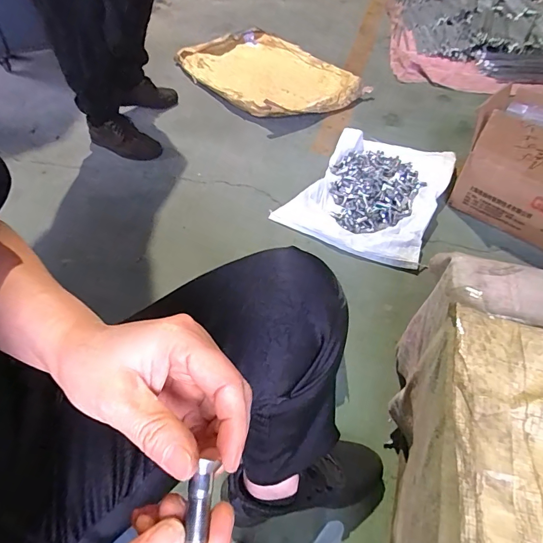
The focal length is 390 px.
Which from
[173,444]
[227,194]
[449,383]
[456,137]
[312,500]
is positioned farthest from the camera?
[456,137]

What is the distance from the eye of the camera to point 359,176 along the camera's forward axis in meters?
1.14

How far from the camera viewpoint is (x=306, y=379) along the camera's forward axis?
357mm

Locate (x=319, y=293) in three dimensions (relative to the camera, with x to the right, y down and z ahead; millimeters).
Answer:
(41, 19, 337)

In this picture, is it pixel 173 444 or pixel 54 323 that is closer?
pixel 173 444

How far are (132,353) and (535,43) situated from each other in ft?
8.15

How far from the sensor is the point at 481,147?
96.1cm

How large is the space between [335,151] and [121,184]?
0.67m

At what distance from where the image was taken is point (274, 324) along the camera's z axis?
0.33 meters

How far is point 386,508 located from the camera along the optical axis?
0.60 meters

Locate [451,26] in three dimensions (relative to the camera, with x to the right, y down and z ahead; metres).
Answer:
(0.987, -1.340, 2.115)

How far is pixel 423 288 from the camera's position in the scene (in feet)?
2.92

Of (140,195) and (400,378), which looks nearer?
(400,378)

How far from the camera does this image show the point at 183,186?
3.780 ft

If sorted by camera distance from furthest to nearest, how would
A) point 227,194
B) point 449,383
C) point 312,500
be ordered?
point 227,194 > point 312,500 > point 449,383

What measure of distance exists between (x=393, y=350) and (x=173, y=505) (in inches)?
25.69

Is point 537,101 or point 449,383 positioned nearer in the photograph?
point 449,383

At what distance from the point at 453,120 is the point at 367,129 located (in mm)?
363

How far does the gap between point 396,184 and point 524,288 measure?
67.5 cm

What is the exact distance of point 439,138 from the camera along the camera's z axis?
1.27 metres

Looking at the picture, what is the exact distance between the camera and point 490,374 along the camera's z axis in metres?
0.39

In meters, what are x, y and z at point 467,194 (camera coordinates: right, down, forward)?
(0.523, -0.206, 1.033)

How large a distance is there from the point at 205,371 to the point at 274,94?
1594 mm
